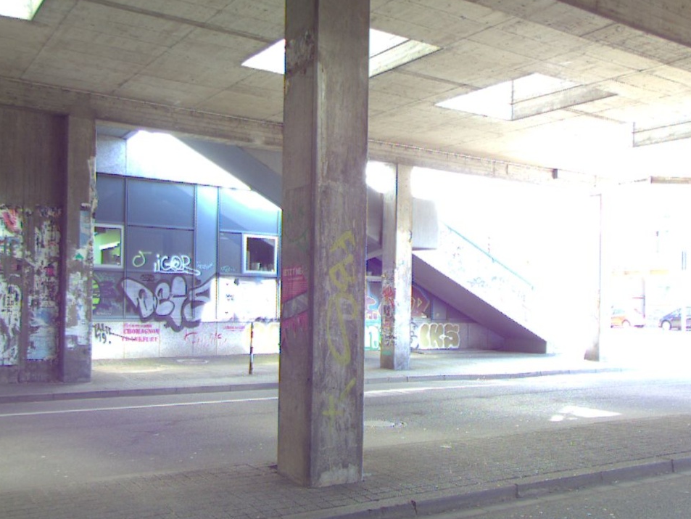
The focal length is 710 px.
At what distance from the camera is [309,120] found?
5264mm

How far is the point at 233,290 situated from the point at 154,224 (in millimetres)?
2515

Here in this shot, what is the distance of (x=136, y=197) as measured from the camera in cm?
1646

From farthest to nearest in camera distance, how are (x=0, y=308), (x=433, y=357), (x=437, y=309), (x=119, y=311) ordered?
(x=437, y=309) → (x=433, y=357) → (x=119, y=311) → (x=0, y=308)

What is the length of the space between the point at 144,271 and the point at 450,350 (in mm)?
8337

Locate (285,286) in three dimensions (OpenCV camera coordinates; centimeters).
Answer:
(-46, 20, 543)

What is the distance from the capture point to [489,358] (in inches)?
701

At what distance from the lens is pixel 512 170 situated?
18.3 meters

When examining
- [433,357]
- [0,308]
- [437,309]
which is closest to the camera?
[0,308]

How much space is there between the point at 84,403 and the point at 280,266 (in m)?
5.45

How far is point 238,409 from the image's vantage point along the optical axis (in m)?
9.37

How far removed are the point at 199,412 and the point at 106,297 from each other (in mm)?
7942

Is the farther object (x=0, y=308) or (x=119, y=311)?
(x=119, y=311)

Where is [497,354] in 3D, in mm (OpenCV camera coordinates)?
(3957, 2402, 18844)

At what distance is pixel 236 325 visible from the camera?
701 inches

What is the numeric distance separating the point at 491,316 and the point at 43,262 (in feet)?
44.5

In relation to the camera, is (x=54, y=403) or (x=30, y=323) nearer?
(x=54, y=403)

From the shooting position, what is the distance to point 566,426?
7830 millimetres

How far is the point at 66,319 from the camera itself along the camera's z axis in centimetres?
1198

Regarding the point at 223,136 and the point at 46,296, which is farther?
the point at 223,136

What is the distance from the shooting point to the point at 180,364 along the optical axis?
14.2 metres

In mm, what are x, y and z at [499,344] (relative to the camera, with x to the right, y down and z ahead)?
(4709, 2518, 22076)

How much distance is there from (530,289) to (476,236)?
2.52 meters
